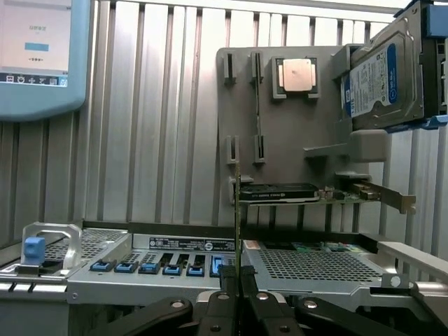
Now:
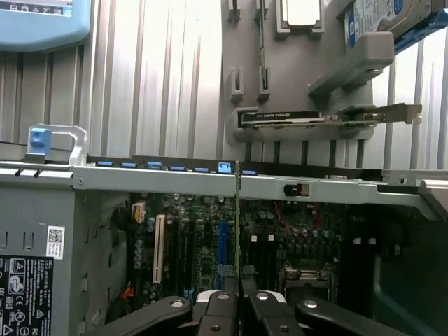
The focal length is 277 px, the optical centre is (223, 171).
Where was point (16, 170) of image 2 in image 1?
[10, 285]
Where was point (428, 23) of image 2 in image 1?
[421, 122]
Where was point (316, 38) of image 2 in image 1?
[312, 102]
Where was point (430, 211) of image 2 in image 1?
[423, 312]
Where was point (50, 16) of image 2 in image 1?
[46, 87]
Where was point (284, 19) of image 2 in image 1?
[280, 84]
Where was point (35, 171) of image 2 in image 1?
[29, 285]
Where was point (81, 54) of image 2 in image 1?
[77, 118]
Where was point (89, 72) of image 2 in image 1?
[85, 136]
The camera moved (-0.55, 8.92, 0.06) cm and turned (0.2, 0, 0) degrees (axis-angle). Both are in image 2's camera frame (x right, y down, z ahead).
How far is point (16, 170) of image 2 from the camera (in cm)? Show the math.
Match in image 1: (10, 285)
Lens distortion: small
Corrected for the turn = (10, 285) rotated by (-0.2, 0, 0) degrees = (10, 286)
Parallax in y = 286 − 170 = 116 px
Pixels from centre = 286 − 171 = 115 px
Depth = (focal length × move down − pixels from centre × move ahead) ÷ parallax = (277 × 8.92 − 115 × 0.06) ÷ 116 = (2470.84 − 6.9) ÷ 116 = 2463.94 ÷ 116 = 21.2 cm
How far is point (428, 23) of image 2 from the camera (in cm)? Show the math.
Match in image 1: (421, 122)
Lens distortion: small
Corrected for the turn = (421, 122) rotated by (-0.2, 0, 0) degrees = (421, 123)
Parallax in y = 123 − 23 = 100 px
Pixels from centre = 123 − 171 = -48 px
Depth = (focal length × move down − pixels from centre × move ahead) ÷ parallax = (277 × 8.92 − (-48) × 0.06) ÷ 100 = (2470.84 − (-2.88)) ÷ 100 = 2473.72 ÷ 100 = 24.7 cm
